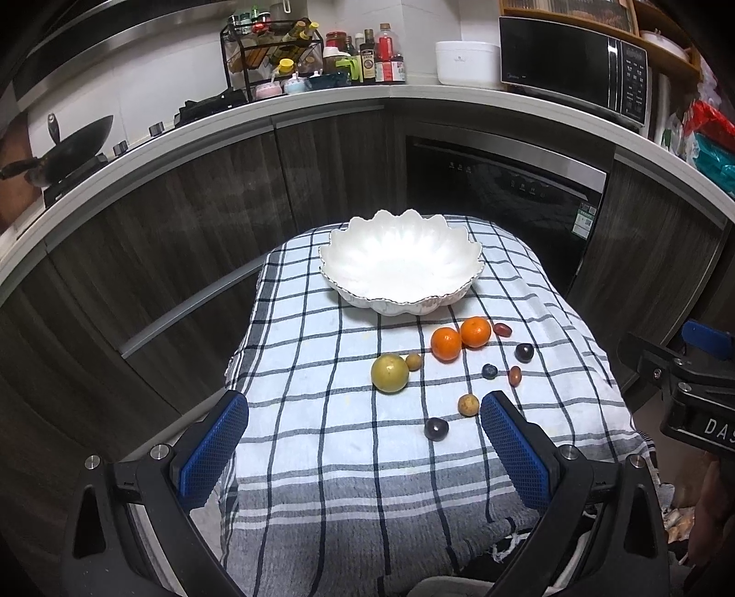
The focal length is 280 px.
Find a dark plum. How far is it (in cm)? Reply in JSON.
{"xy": [435, 429], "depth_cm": 29.2}
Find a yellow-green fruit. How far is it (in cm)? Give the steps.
Location: (389, 373)
Edge pixels: (390, 353), (390, 393)
Apparent size = 393 - 353 = 40 px
True size ~ 5.0 cm
Depth = focal length * true size / apparent size = 280 * 5.0 / 40 = 35.0 cm
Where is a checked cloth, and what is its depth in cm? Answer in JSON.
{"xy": [321, 441], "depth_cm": 30.6}
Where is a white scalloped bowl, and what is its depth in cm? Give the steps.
Location: (401, 264)
Edge pixels: (321, 258), (480, 255)
Apparent size = sqrt((480 - 321)**2 + (258 - 255)**2) = 159 px
True size ~ 28.1 cm
Depth = focal length * true size / apparent size = 280 * 28.1 / 159 = 49.5 cm
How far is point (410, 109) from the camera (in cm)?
67.1
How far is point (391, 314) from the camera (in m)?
0.414
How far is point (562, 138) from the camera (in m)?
0.415
